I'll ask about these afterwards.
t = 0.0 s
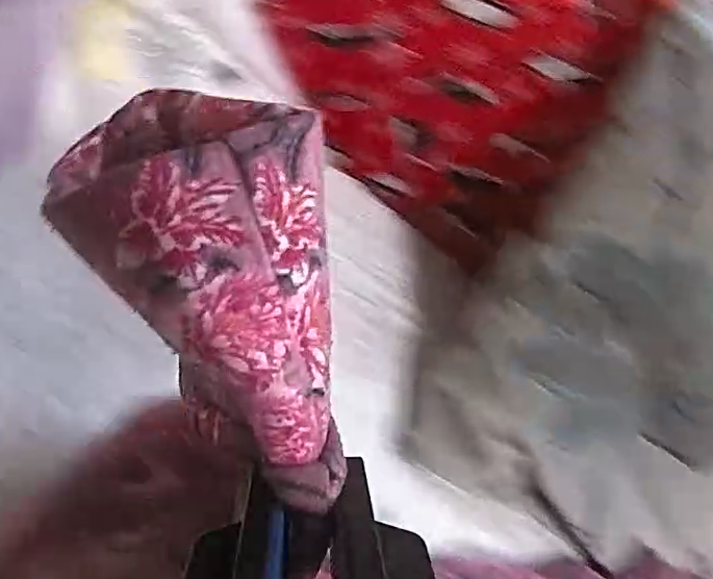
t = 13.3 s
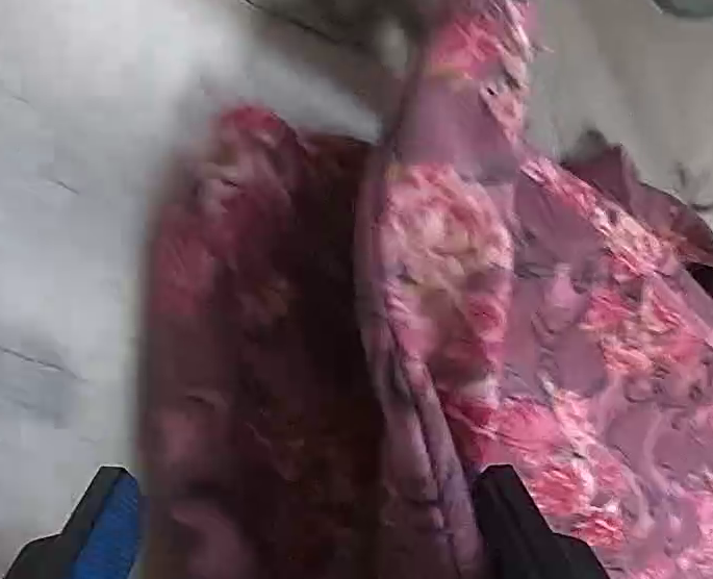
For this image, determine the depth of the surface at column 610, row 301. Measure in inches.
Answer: About 8.9 inches
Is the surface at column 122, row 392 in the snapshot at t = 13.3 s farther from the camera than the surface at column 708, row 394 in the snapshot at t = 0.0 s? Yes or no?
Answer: No
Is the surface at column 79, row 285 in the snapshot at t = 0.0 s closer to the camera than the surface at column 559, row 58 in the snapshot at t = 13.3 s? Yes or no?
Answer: No
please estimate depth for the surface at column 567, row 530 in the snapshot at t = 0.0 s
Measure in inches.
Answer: About 11.6 inches
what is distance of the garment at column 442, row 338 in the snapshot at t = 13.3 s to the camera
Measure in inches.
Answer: About 5.1 inches
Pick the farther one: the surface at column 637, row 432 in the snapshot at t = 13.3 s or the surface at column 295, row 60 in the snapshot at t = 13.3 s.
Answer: The surface at column 637, row 432 in the snapshot at t = 13.3 s
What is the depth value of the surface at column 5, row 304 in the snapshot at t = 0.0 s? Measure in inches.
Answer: About 9.0 inches
